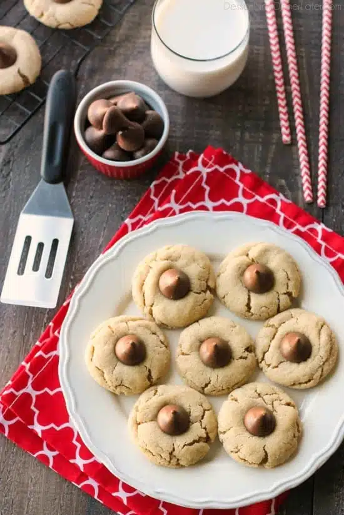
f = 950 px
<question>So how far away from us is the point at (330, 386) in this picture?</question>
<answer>Roughly 66.2cm.</answer>
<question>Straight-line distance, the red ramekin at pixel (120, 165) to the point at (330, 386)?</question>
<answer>22.0cm</answer>
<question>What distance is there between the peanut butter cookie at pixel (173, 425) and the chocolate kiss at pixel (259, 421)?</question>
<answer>5.7cm</answer>
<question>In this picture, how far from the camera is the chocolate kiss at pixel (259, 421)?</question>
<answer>Looks like 63.3cm.</answer>
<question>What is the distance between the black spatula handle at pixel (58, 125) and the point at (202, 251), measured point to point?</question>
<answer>About 14.9cm.</answer>
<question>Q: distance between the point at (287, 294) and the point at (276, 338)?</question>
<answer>About 3.3cm apart.</answer>
